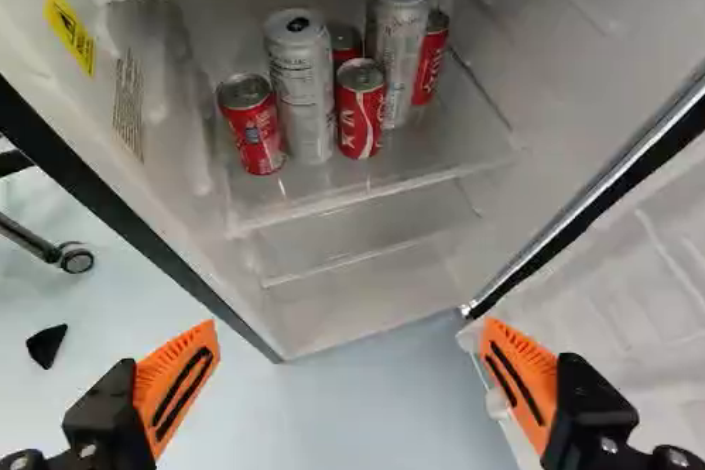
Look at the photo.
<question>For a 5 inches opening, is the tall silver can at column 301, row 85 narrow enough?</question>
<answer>Yes</answer>
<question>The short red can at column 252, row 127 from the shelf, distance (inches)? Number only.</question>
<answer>5.8</answer>
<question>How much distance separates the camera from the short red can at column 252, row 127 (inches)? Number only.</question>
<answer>14.0</answer>
